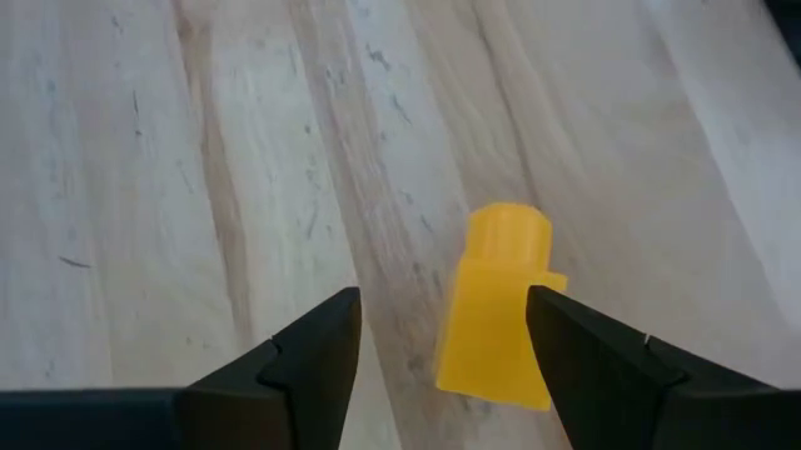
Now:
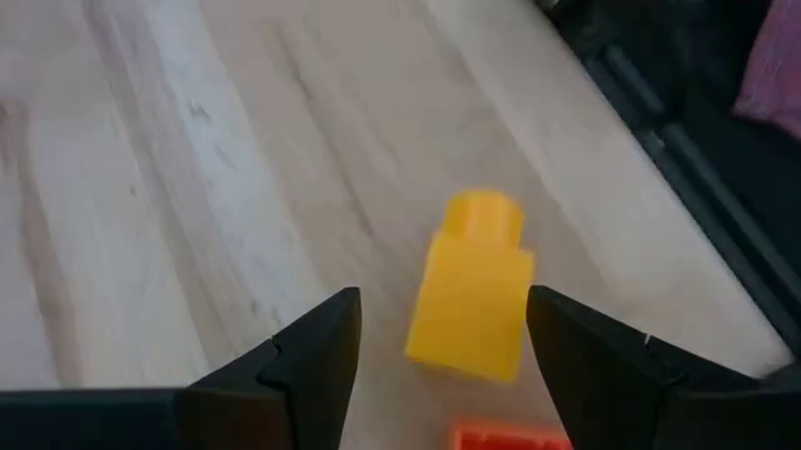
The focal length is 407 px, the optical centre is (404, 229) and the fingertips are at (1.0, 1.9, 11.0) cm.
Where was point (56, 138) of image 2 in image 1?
[236, 61]
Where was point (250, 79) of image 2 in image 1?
[434, 30]
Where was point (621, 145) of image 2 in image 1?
out of view
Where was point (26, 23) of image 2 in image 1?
out of view
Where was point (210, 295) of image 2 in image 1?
[375, 248]
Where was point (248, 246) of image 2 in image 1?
[416, 205]
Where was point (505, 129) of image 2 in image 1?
[699, 129]
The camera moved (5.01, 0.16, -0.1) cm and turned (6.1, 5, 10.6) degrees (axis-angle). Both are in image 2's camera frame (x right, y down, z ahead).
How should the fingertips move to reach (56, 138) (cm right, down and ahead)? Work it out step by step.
In image 1: (236, 61)
Lens distortion: small
Without the rotation = (236, 61) rotated by (-6.1, -5, -10.6) degrees = (175, 140)
Disparity in x = 175 - 56 = 119 px
Pixels from centre = 175 - 404 = -229 px
Depth = (focal length * move right - pixels from centre * move ahead) / disparity = (407 * 5.01 - (-229) * (-0.1)) / 119 = (2039.07 - 22.9) / 119 = 2016.17 / 119 = 16.9 cm
Right of the camera: about -14.6 cm
Down from the camera: about -3.9 cm
From the fingertips = (right, down, depth) - fingertips = (-14.6, -3.9, 16.9) - (1.0, 1.9, 11.0) = (-15.6, -5.8, 5.9) cm
Between the fingers? no
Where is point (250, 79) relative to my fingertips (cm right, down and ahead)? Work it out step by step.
In image 1: (434, 30)
Lens distortion: small
Without the rotation = (434, 30) rotated by (-6.1, -5, -10.6) degrees = (366, 82)
Disparity in x = 366 - 250 = 116 px
Pixels from centre = 366 - 404 = -38 px
Depth = (focal length * move right - pixels from centre * move ahead) / disparity = (407 * 5.01 - (-38) * (-0.1)) / 116 = (2039.07 - 3.8) / 116 = 2035.27 / 116 = 17.5 cm
Right of the camera = (x - centre x) * depth / focal length = (250 - 404) * 17.5 / 407 = -6.6 cm
Down from the camera = (y - centre y) * depth / focal length = (79 - 229) * 17.5 / 407 = -6.4 cm
From the fingertips = (right, down, depth) - fingertips = (-6.6, -6.4, 17.5) - (1.0, 1.9, 11.0) = (-7.6, -8.3, 6.5) cm
Between the fingers? no
